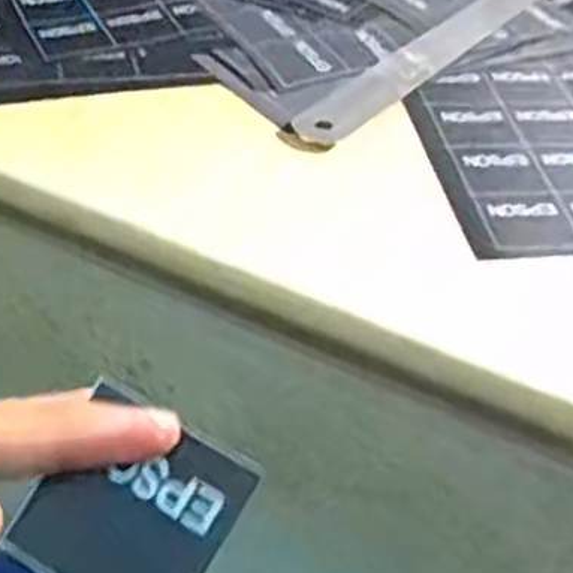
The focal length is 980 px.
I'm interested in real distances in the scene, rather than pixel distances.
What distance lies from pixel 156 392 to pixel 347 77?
0.198 metres

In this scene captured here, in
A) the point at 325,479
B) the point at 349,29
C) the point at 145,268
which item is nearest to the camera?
the point at 145,268

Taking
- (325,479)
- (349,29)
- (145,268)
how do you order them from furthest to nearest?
(349,29) > (325,479) > (145,268)

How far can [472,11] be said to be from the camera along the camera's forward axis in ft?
1.976

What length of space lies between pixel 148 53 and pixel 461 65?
173 millimetres

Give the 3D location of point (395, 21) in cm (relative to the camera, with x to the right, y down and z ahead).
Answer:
(6.3, -15.3, 58.2)

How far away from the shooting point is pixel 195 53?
54.7 cm

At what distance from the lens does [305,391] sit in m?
0.477

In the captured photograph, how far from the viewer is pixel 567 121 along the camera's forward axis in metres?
0.525

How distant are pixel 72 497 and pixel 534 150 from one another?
0.363 m

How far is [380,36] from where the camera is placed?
1.863 feet

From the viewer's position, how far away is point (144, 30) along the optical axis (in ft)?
1.842

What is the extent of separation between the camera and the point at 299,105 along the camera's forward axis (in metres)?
0.514

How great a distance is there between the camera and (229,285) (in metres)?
0.435

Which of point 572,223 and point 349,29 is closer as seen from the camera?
point 572,223

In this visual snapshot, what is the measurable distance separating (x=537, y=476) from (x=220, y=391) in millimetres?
172

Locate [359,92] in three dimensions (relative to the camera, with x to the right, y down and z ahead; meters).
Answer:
(0.038, -0.102, 0.522)

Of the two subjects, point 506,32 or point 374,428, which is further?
point 506,32

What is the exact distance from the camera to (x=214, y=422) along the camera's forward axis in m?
0.523

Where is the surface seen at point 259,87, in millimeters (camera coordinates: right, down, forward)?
(-15, -106, 527)

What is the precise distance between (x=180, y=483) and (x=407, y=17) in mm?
446

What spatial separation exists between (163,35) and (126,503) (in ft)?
1.329

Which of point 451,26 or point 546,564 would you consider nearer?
point 546,564
